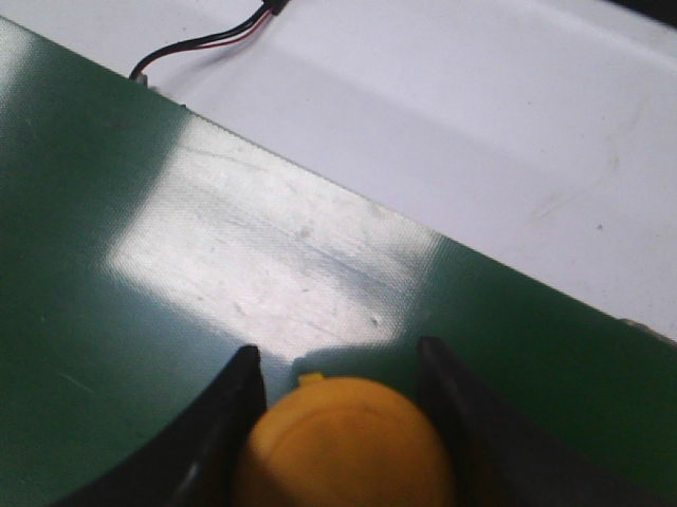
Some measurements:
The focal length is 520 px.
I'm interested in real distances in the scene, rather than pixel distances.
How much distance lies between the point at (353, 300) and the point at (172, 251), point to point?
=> 6.2 centimeters.
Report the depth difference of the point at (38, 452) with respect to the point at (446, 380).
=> 6.6 centimeters.
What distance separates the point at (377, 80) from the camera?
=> 27.0 centimeters.
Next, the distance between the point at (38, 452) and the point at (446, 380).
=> 13.4 centimeters.
